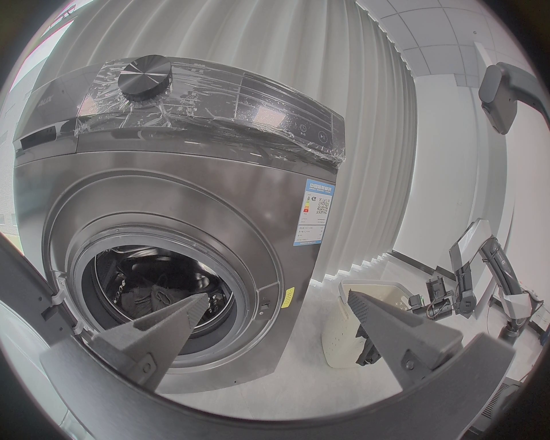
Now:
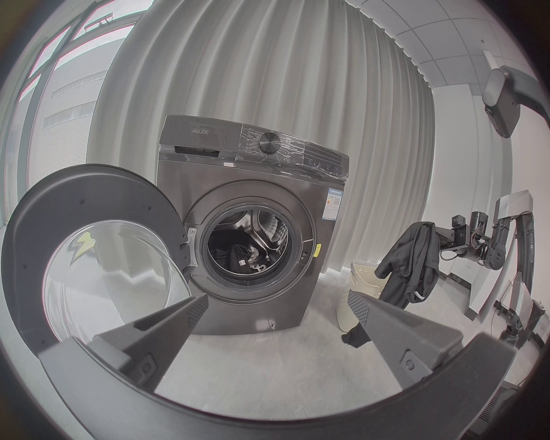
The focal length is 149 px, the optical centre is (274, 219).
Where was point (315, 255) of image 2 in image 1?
[285, 305]
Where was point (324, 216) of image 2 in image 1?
[298, 240]
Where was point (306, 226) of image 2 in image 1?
[262, 263]
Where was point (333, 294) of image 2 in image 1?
[316, 315]
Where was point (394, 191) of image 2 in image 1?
[380, 183]
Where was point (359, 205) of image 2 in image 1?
[343, 201]
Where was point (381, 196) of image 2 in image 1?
[367, 190]
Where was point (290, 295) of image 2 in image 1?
[250, 354]
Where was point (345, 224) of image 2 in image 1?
[326, 226]
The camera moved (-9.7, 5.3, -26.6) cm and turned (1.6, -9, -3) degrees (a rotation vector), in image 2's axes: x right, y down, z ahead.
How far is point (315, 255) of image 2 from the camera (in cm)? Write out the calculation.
In image 1: (285, 305)
Lens distortion: too large to triangulate
Depth ≈ 53.8 cm
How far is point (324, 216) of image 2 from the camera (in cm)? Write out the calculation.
In image 1: (298, 240)
Lens distortion: small
Corrected for the turn = (298, 240) rotated by (-1.6, 9, 3) degrees = (322, 247)
Parallax in y = 247 - 216 = 31 px
Pixels from centre = 247 - 219 = 28 px
Depth = (focal length × move down - pixels from centre × move ahead) / parallax = (149 × 5.3 - 28 × (-26.6)) / 31 = (789.7 - (-744.8)) / 31 = 1534.5 / 31 = 49.5 cm
